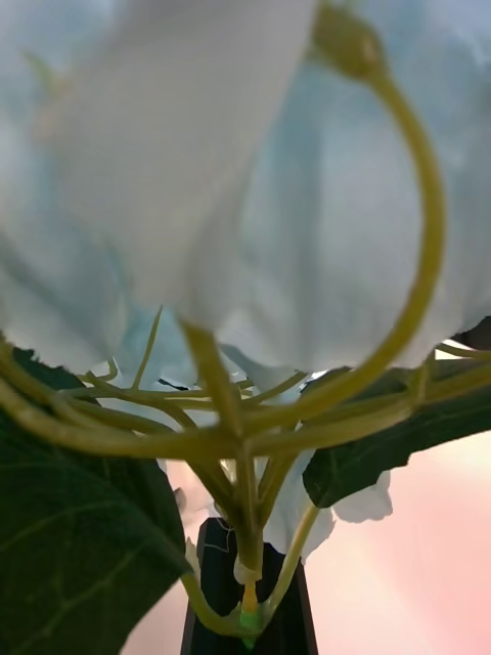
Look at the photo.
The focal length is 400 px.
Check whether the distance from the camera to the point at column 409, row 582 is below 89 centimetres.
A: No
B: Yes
B
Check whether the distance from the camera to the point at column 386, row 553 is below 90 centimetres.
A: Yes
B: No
A
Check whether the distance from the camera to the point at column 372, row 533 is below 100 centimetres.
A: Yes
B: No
A
